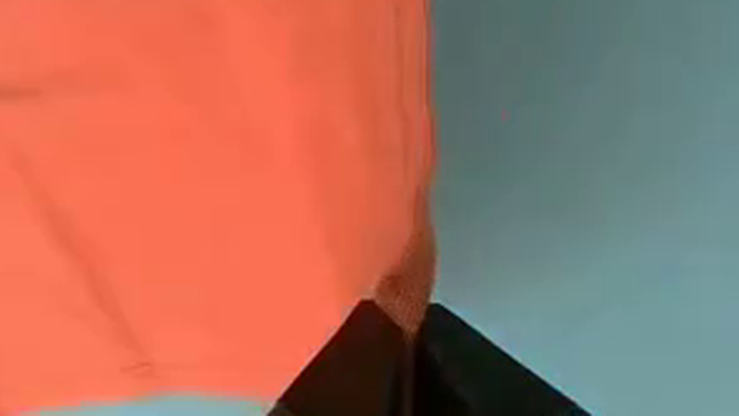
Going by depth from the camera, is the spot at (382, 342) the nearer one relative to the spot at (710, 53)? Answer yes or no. Yes.
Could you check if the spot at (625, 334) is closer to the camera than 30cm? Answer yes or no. Yes.
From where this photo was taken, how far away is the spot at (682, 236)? ~20.3cm.
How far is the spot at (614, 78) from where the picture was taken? ~19.1cm.
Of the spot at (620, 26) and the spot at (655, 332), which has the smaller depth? The spot at (620, 26).
